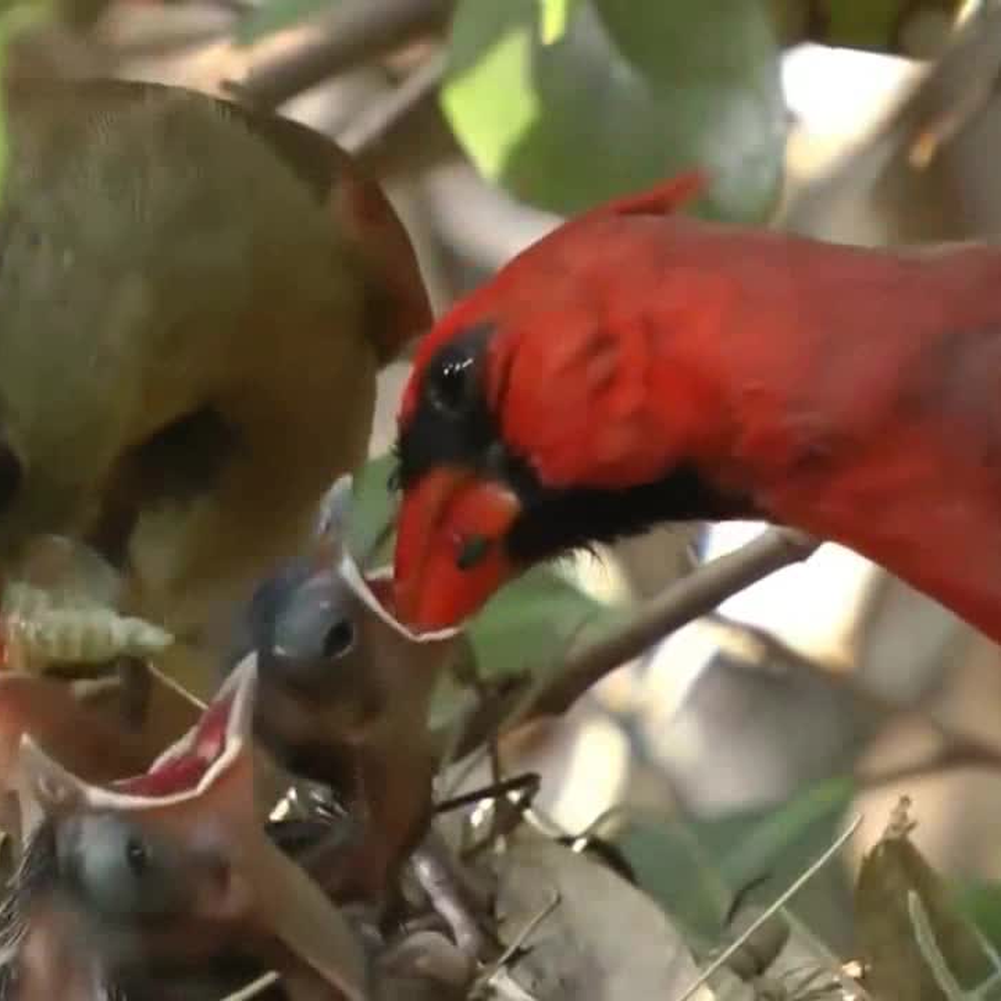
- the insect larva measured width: 7 mm.
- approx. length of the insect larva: 19 mm.
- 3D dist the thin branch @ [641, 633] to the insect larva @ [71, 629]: 68 mm.
